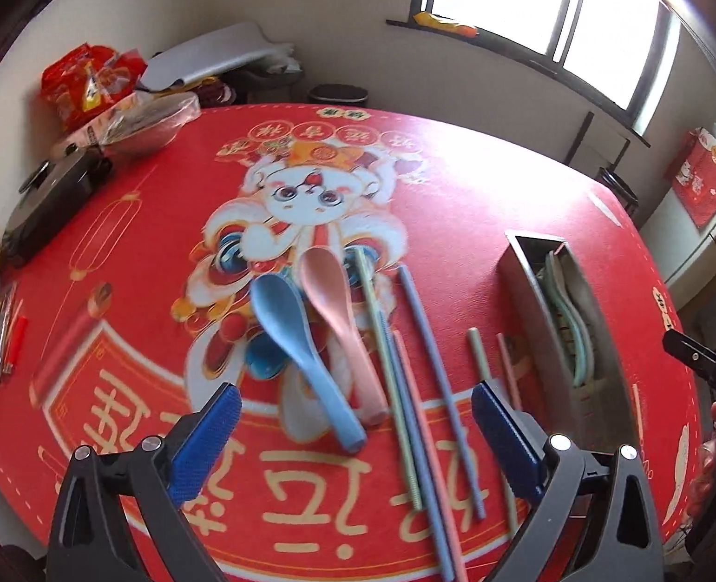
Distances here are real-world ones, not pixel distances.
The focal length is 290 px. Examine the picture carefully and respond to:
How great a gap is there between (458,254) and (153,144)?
500 millimetres

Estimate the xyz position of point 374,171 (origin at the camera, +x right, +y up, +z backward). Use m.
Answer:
(0.022, 0.156, -0.353)

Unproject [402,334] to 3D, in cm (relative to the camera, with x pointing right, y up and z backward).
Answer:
(3.5, -3.5, -22.6)

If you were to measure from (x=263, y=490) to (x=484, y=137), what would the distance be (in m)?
0.648

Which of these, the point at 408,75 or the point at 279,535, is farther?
the point at 408,75

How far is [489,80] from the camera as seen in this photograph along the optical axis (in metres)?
0.886

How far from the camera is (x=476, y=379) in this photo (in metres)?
0.210

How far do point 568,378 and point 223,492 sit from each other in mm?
267

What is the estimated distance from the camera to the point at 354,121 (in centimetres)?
44.7

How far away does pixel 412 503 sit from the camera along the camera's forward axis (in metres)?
0.153

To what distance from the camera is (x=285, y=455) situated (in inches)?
6.50

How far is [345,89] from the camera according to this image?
0.942 m

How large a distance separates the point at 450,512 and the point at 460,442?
0.177 ft

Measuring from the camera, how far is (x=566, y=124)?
0.945 m

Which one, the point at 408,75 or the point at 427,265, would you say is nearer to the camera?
the point at 427,265

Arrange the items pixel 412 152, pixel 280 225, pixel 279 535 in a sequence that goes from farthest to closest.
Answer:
pixel 412 152 → pixel 280 225 → pixel 279 535

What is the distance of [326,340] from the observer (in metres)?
0.217

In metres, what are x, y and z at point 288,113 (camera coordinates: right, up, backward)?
(-0.130, 0.337, -0.455)

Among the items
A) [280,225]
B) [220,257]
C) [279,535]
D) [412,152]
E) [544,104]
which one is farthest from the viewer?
[544,104]

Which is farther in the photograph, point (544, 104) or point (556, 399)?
point (544, 104)

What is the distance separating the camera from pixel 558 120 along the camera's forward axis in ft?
3.085

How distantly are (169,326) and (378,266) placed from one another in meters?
0.197

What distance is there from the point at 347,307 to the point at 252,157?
0.916ft
